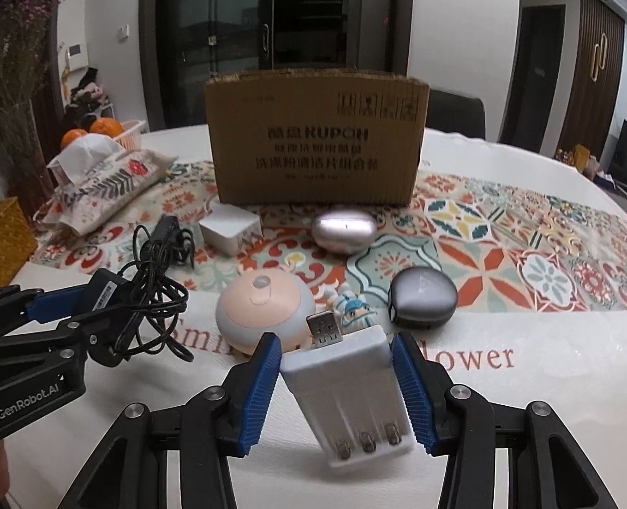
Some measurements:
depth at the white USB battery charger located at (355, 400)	4 in.
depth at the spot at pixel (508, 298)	8 in.
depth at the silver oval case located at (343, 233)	10 in.
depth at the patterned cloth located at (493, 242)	11 in.
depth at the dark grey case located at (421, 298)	7 in.
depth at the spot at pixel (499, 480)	4 in.
